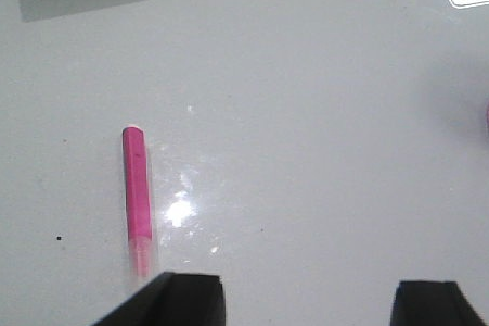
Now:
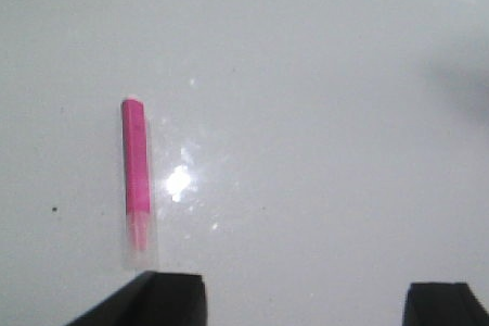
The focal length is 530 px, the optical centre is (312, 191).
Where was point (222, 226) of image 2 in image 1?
[222, 249]
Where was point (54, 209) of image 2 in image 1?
[58, 238]
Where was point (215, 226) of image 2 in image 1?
[214, 250]
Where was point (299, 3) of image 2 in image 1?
[291, 29]
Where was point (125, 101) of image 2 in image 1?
[125, 130]
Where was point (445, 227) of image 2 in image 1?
[438, 243]
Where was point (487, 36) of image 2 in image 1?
[473, 55]
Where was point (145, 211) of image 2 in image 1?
[147, 237]
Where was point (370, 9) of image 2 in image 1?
[359, 32]
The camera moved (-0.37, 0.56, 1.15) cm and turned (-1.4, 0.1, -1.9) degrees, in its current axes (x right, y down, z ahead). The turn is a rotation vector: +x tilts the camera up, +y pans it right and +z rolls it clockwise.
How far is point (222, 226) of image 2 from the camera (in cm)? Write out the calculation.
Match in image 1: (222, 249)
Lens distortion: small
Corrected for the turn = (222, 249) rotated by (1.4, -0.1, 1.9) degrees = (220, 233)
Parallax in y = 233 − 226 = 7 px, too small to triangulate
Depth by eye ≈ 35.4 cm
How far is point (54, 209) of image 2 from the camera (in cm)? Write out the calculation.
Match in image 1: (58, 238)
Lens distortion: small
Corrected for the turn = (58, 238) rotated by (1.4, -0.1, 1.9) degrees = (56, 217)
Parallax in y = 217 − 209 = 8 px, too small to triangulate
Depth by eye ≈ 35.7 cm
